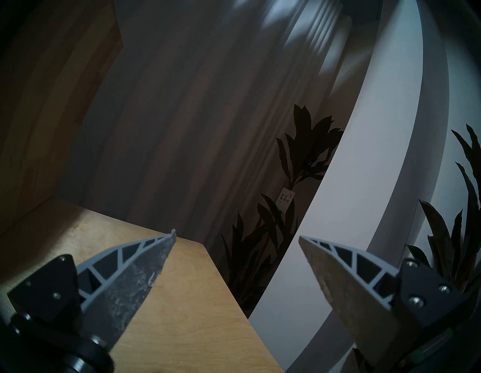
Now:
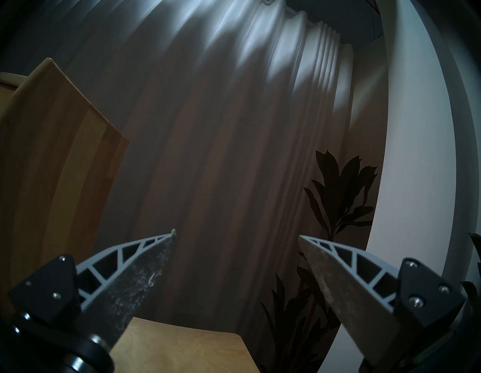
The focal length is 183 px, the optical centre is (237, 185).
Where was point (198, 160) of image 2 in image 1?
[178, 90]
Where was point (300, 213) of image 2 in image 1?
[268, 162]
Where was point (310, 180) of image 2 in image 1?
[284, 132]
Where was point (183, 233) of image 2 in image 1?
[156, 162]
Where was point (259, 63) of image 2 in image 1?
[257, 8]
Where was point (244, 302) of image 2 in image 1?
[206, 233]
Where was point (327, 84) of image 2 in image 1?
[319, 46]
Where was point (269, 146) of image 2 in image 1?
[252, 91]
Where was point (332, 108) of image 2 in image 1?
[319, 69]
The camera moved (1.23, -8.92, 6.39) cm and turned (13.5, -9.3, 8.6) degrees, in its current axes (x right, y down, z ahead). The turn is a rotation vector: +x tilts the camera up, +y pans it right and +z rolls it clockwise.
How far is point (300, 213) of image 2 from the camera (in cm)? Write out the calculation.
Same point in image 1: (268, 162)
Lens distortion: small
Without the rotation = (268, 162) rotated by (-13.5, 9.3, -8.6) degrees = (299, 198)
Disparity in y = 198 - 213 = -15 px
Pixels from centre = 198 - 185 = 13 px
Depth = (focal length · move down - pixels from centre · move ahead) / disparity = (183 · (-8.92) - 13 · 6.39) / (-15) = (-1632.36 - 83.07) / (-15) = -1715.43 / (-15) = 114.4 cm
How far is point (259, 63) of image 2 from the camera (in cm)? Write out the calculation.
Same point in image 1: (257, 8)
Lens distortion: too large to triangulate
Depth ≈ 112.5 cm
